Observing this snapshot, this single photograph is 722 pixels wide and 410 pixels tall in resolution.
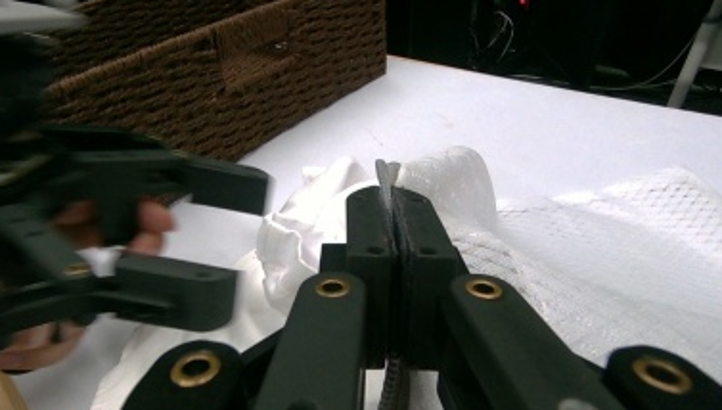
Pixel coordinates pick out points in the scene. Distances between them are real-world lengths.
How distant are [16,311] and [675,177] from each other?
15.06 inches

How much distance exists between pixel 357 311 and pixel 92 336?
0.258 meters

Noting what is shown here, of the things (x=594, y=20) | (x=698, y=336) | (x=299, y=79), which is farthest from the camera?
(x=594, y=20)

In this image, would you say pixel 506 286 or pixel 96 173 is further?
pixel 96 173

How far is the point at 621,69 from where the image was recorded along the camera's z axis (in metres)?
1.688

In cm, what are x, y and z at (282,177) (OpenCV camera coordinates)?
(-6.9, -2.4, 36.5)

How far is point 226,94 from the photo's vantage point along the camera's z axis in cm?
35.0

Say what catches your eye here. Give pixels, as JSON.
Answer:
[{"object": "garment", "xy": [307, 227]}, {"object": "mesh bag", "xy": [632, 244]}]

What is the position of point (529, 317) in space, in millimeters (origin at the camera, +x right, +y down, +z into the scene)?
(25, 17, 64)

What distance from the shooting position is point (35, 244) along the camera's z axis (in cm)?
12.6

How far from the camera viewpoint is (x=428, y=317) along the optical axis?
0.258 feet

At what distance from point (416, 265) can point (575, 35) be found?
1.752m

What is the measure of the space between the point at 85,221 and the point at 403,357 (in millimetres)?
173

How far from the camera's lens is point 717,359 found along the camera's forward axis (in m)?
0.205

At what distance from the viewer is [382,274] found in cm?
8.0

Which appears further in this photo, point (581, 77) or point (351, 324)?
point (581, 77)

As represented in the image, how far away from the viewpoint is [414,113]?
428 millimetres

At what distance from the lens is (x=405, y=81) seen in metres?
0.490
